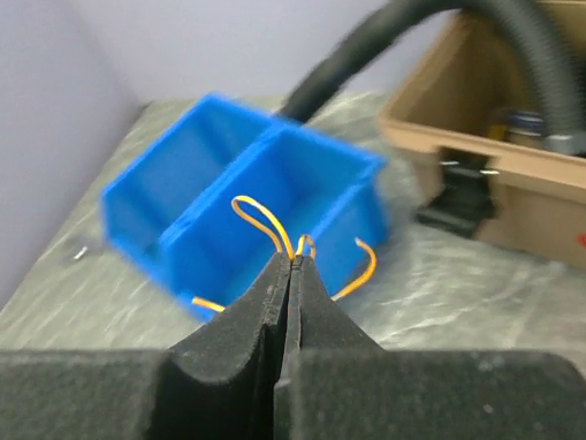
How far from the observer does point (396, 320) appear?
0.523 metres

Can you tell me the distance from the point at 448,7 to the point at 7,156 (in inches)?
27.15

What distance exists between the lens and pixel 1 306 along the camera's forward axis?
0.809m

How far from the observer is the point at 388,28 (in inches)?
21.46

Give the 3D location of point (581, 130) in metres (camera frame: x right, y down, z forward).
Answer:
(0.251, -0.077, 0.420)

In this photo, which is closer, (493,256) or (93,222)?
(493,256)

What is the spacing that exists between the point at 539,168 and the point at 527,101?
25.5 centimetres

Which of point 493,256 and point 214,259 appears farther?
point 214,259

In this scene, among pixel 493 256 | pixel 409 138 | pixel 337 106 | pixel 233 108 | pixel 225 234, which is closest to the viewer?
pixel 409 138

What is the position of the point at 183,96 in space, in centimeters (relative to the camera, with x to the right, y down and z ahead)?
(-20.7, -23.5, 94.6)

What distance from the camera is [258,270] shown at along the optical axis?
624 mm

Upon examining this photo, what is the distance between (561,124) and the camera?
1.401 feet

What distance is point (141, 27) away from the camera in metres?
0.841

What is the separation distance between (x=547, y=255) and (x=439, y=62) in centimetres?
21.9

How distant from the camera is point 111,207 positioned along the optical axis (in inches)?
25.42

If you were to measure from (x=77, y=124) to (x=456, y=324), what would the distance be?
0.738 metres

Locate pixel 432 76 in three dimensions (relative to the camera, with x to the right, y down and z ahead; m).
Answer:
(0.139, -0.143, 0.487)

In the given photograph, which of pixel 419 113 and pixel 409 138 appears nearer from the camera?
pixel 409 138

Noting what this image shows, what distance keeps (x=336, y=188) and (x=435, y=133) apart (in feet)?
0.702

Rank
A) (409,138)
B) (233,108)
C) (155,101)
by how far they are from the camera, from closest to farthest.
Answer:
(409,138)
(233,108)
(155,101)

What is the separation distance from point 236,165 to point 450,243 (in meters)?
0.259

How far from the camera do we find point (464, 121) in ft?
1.812

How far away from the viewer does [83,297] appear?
718 millimetres
